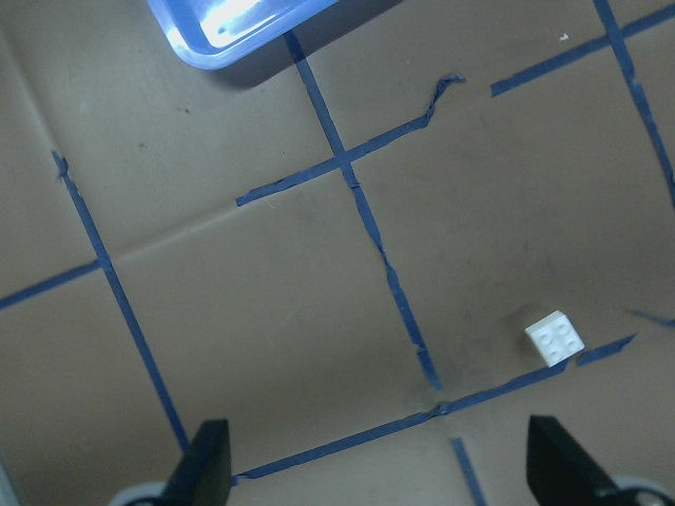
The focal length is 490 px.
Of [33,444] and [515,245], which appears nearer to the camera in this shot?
[515,245]

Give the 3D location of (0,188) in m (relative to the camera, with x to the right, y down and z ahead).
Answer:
(-0.322, -0.058, 0.454)

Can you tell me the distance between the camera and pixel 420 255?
419mm

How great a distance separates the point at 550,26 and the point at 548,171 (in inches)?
4.55

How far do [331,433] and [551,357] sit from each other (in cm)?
20.1

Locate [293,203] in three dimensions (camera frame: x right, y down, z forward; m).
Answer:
(-0.044, -0.040, 0.426)

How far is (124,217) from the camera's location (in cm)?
44.4

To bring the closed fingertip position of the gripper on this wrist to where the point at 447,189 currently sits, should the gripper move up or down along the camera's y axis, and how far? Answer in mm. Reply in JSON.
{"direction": "up", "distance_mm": 111}

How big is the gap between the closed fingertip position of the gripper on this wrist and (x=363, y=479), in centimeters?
31.8

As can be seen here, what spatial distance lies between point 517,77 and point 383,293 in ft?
0.691

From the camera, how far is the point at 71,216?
449mm

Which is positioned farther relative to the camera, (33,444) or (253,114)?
(33,444)

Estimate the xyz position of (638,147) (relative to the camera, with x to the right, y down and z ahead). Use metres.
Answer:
(0.238, -0.083, 0.393)

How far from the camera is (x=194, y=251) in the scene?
440 mm

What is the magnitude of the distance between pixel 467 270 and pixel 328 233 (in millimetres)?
124

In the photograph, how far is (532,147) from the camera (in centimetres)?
40.2

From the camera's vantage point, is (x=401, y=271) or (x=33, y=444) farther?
(x=33, y=444)

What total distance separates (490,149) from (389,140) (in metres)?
0.084

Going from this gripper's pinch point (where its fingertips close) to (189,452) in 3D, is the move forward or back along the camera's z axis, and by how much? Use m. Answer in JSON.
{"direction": "back", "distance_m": 0.036}

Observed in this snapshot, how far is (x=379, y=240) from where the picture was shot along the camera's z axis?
42.2cm

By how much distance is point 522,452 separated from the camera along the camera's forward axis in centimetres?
42.4

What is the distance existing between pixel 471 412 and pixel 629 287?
16.9 centimetres

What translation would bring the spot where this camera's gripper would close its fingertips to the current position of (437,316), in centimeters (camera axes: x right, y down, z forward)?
(7.0, -0.2, 26.3)

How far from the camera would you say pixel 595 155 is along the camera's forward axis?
39.7 cm

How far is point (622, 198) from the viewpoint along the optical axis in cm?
39.8
